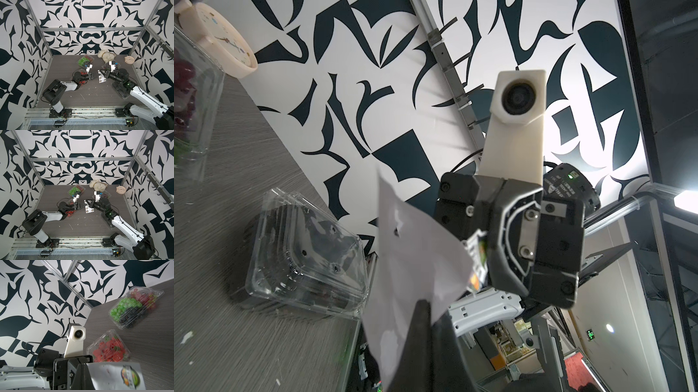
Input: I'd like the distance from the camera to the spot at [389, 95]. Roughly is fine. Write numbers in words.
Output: fifty-eight centimetres
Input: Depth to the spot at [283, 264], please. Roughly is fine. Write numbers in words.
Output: twenty-six centimetres
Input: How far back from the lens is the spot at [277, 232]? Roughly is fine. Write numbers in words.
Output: twenty-eight centimetres
